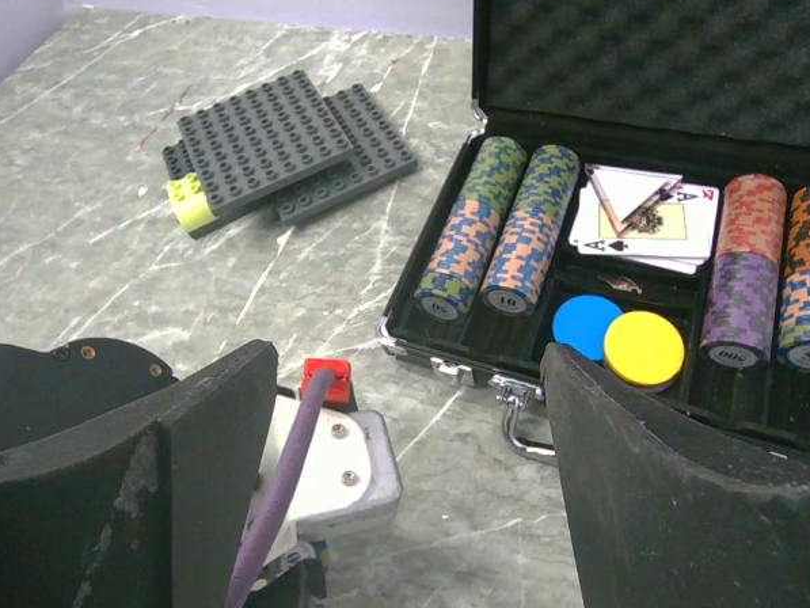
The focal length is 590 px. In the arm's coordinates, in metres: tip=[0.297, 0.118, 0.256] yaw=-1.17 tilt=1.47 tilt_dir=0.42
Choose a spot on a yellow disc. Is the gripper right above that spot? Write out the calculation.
Yellow disc: pixel (643, 348)
Spot straight below the gripper: (496, 543)
Error right in the picture: about 0.103 m
Error up in the picture: about 0.110 m
Picture right, in the arm's axes = (cos(yaw), sin(yaw)) = (cos(-1.17), sin(-1.17)) = (0.390, -0.921)
Picture up, in the arm's axes = (-sin(yaw), cos(yaw)) = (0.921, 0.390)
Move = error right * picture right + error up * picture up = 0.103 * (0.390, -0.921) + 0.110 * (0.921, 0.390) = (0.141, -0.052) m
New position = tip + move = (0.297, 0.118) + (0.141, -0.052) = (0.438, 0.066) m
Distance to move = sqrt(0.141^2 + (-0.052)^2) = 0.150 m
Lined up (within 0.02 m)? 0.150 >= 0.02, so no
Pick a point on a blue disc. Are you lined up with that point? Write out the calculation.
Blue disc: pixel (588, 326)
Spot straight below the gripper: (496, 543)
Error right in the picture: about 0.072 m
Error up in the picture: about 0.134 m
Picture right, in the arm's axes = (cos(yaw), sin(yaw)) = (cos(-1.17), sin(-1.17)) = (0.390, -0.921)
Picture up, in the arm's axes = (-sin(yaw), cos(yaw)) = (0.921, 0.390)
Move = error right * picture right + error up * picture up = 0.072 * (0.390, -0.921) + 0.134 * (0.921, 0.390) = (0.151, -0.014) m
New position = tip + move = (0.297, 0.118) + (0.151, -0.014) = (0.448, 0.104) m
Distance to move = sqrt(0.151^2 + (-0.014)^2) = 0.152 m
Lined up (within 0.02 m)? 0.152 >= 0.02, so no
